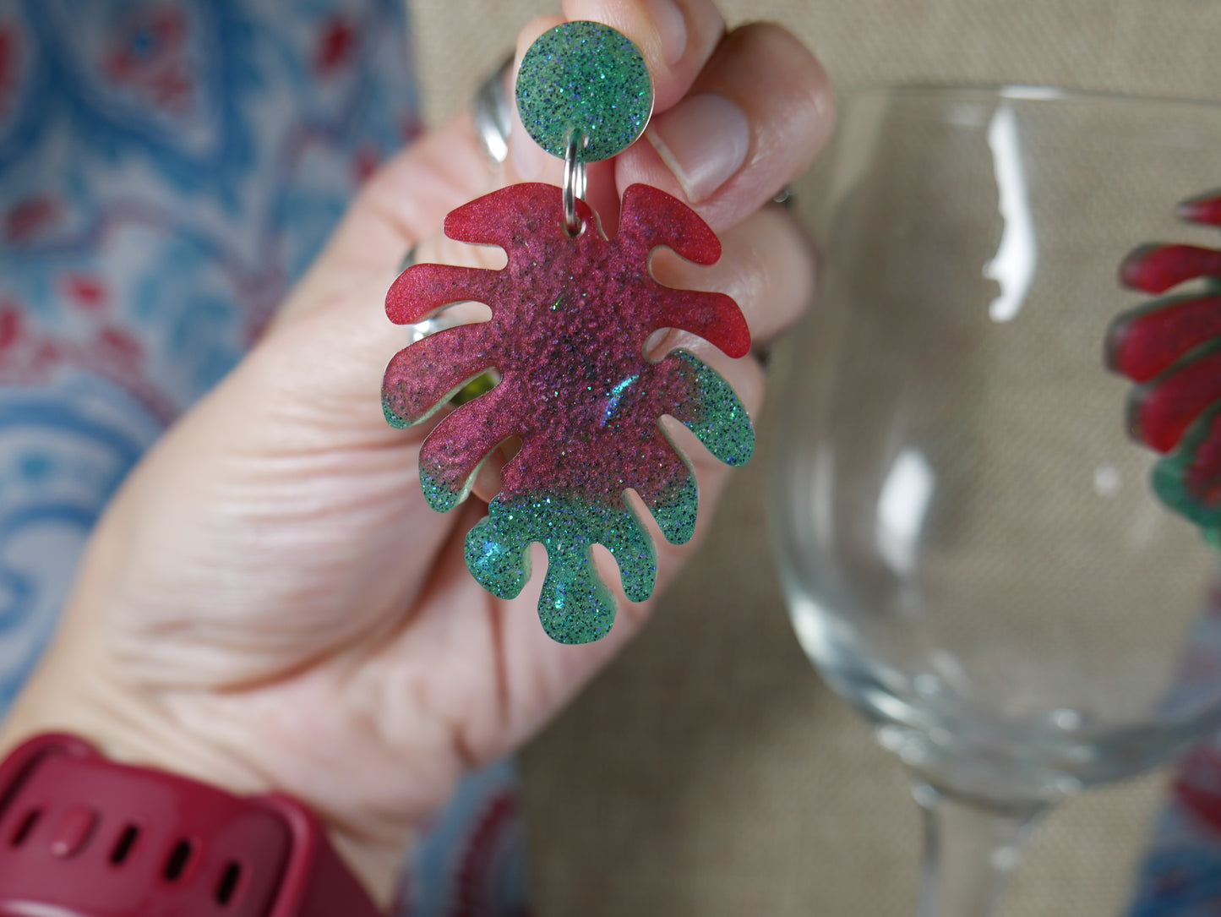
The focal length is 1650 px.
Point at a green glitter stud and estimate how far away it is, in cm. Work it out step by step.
Pixel: (584, 90)
Endpoints: (530, 46), (639, 136)
Size in pixels = √((639 − 530)² + (136 − 46)²) = 141 px
True size ≈ 1.5 cm
Depth = focal length × true size / size in pixels = 1650 × 1.5 / 141 = 17.6 cm
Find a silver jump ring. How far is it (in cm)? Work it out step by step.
Pixel: (573, 181)
Endpoints: (571, 235), (575, 127)
Size in pixels = √((575 − 571)² + (235 − 127)²) = 108 px
True size ≈ 1.2 cm
Depth = focal length × true size / size in pixels = 1650 × 1.2 / 108 = 18.3 cm
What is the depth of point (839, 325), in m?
0.25
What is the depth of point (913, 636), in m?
0.26
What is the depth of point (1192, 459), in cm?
23.4
